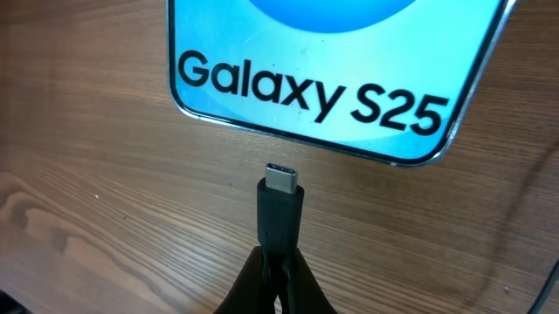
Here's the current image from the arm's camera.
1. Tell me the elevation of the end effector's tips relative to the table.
18.6 cm
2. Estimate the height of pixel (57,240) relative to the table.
0.0 cm
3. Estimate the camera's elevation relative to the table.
27.1 cm
